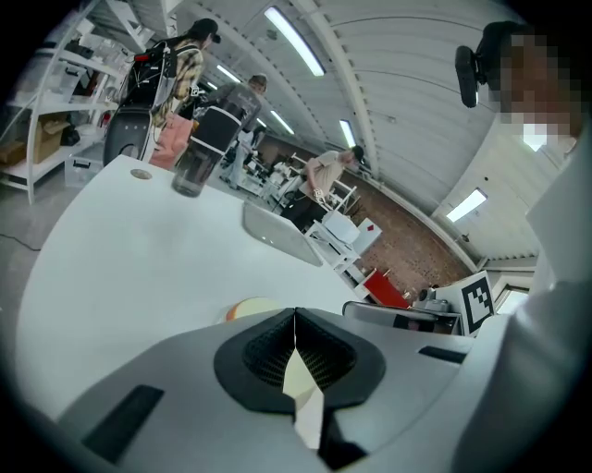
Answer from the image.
> depth from camera for the point at (344, 172)
4.39 m.
> how far away is the point at (180, 176) from the camera in this shot
0.27 m.
> Which of the two, the point at (412, 291) or the point at (167, 286), is further from the camera?
The point at (412, 291).
